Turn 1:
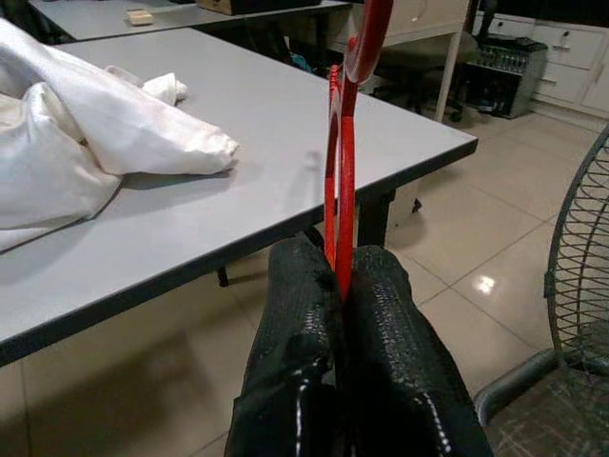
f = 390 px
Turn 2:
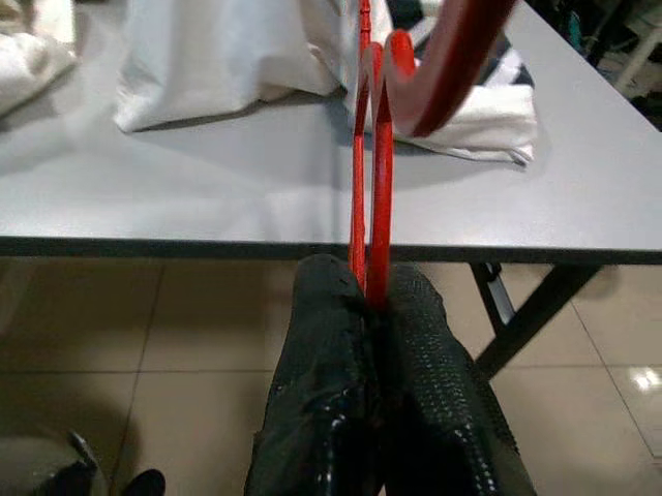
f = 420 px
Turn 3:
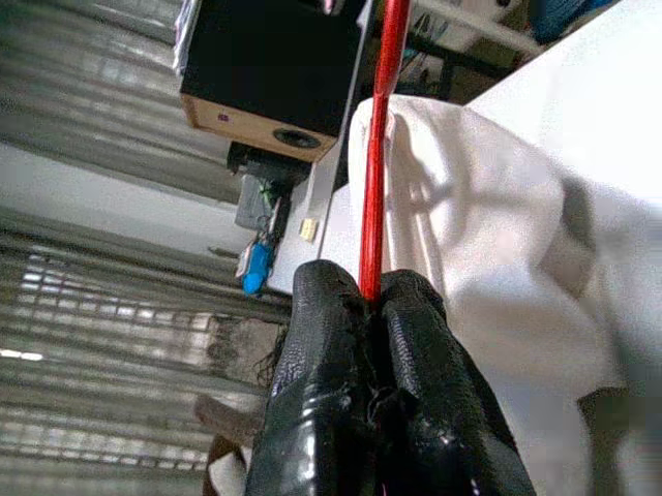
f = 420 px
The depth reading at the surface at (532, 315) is 17.6 cm.
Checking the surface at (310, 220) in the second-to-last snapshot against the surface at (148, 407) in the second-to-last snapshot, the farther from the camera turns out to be the surface at (148, 407) in the second-to-last snapshot.
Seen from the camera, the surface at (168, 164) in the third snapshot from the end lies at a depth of 28.8 cm.
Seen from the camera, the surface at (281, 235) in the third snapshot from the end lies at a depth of 27.6 cm.
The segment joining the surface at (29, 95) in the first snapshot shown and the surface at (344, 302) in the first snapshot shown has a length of 26.9 cm.
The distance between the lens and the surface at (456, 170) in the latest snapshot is 18.4 cm.
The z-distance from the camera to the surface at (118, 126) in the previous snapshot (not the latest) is 28.0 cm.
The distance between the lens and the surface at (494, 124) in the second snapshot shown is 30.3 cm.
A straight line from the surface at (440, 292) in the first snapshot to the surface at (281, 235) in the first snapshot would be 94.1 cm long.
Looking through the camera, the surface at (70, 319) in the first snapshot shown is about 21.0 cm away.
